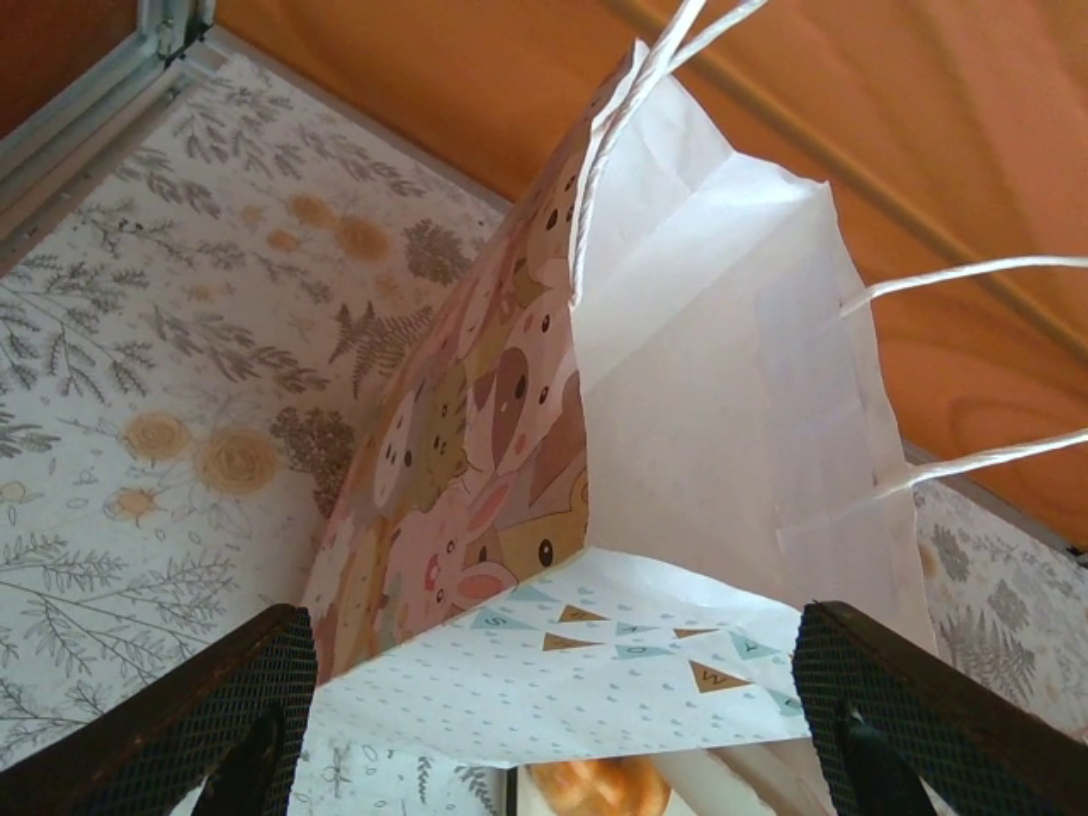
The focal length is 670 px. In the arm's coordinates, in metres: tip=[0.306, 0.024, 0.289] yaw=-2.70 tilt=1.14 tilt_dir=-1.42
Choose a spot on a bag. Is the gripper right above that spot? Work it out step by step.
Bag: pixel (636, 424)
Going straight down, the gripper lands at: (231, 778)
Gap right in the picture ≈ 0.134 m
Gap up in the picture ≈ 0.155 m
Picture right, in the arm's axes = (cos(yaw), sin(yaw)) = (cos(-2.70), sin(-2.70)) = (-0.904, -0.427)
Picture up, in the arm's axes = (-sin(yaw), cos(yaw)) = (0.427, -0.904)
Move = gap right × picture right + gap up × picture up = 0.134 × (-0.904, -0.427) + 0.155 × (0.427, -0.904) = (-0.055, -0.197) m
Target = tip + move = (0.306, 0.024) + (-0.055, -0.197) = (0.251, -0.173) m
Length of the move = √((-0.055)² + (-0.197)²) = 0.205 m
Lined up (within 0.02 m)? 0.205 ≥ 0.02, so no
